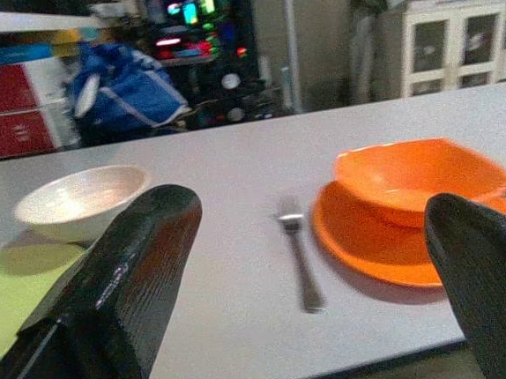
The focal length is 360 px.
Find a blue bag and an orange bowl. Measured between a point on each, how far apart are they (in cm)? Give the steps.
Blue bag: at (123, 90), depth ≈ 90.5 cm
Orange bowl: at (391, 176), depth ≈ 46.1 cm
Offset across the image ≈ 58.7 cm
Depth offset = 90.5 - 46.1 = 44.4 cm
Total distance = √(offset across the image² + depth offset²) = √(58.7² + 44.4²) = 73.6 cm
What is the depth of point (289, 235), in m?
0.408
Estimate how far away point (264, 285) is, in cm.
33.9
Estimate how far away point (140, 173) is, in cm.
47.3
